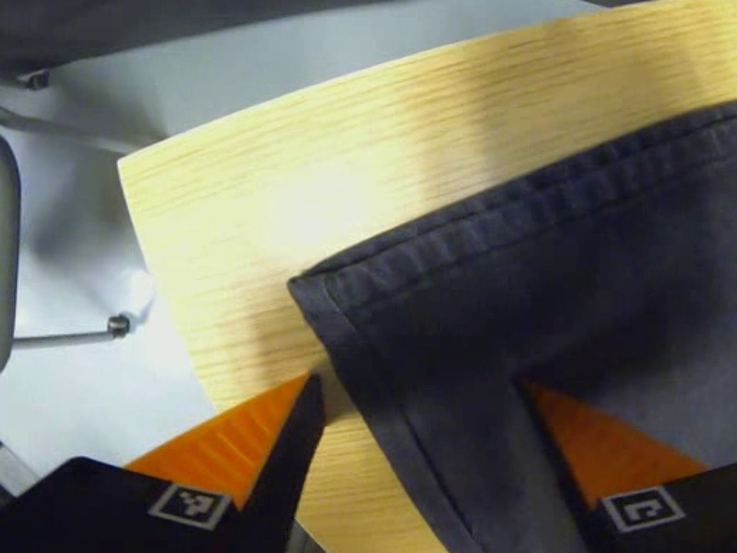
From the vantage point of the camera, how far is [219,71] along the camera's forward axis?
849mm

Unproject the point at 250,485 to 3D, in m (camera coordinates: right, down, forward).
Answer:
(-0.027, 0.053, 0.089)

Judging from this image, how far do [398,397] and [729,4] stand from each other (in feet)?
0.606

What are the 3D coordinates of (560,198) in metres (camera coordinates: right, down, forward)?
(0.052, -0.023, 0.114)

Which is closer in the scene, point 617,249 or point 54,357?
point 617,249

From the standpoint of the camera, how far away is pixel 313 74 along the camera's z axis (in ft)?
2.731

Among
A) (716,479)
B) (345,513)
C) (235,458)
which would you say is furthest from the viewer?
(345,513)

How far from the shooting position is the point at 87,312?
1001 mm

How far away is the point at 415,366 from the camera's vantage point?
132mm

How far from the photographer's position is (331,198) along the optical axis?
4.91 inches

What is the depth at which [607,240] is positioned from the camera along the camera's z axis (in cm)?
11.6

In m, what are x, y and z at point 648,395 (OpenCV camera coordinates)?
(0.091, 0.050, 0.128)

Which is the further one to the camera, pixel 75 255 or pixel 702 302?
pixel 75 255

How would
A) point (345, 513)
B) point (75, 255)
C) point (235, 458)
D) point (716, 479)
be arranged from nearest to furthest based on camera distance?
point (716, 479) → point (235, 458) → point (345, 513) → point (75, 255)

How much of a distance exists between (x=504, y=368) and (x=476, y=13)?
0.881 m

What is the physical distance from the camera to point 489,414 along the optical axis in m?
0.133

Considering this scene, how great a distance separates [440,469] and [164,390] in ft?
3.533

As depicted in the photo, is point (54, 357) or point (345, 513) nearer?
point (345, 513)

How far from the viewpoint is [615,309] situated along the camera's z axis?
121mm

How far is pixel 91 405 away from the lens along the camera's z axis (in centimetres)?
109.8

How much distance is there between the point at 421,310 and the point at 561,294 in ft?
0.133

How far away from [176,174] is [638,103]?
0.142 meters

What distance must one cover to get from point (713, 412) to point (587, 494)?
0.319 feet
